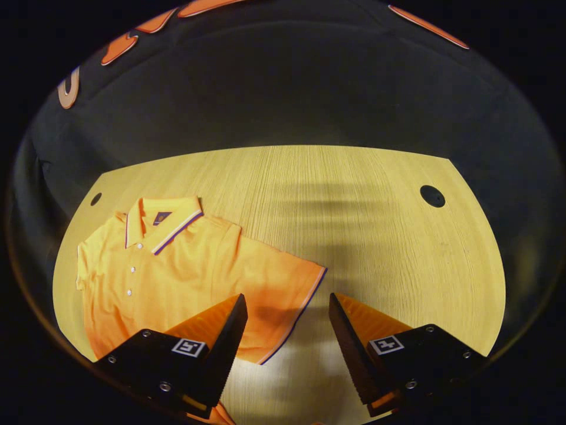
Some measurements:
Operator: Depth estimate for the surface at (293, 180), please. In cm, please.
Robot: 29.6 cm from the camera.
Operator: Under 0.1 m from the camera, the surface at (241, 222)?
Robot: no
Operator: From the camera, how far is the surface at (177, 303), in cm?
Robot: I'd estimate 17.0 cm.
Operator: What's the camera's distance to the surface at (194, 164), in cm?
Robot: Somewhere near 36.3 cm.
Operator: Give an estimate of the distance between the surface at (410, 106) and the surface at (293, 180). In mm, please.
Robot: They're about 264 mm apart.
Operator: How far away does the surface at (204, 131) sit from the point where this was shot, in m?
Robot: The camera is 0.334 m from the surface at (204, 131).
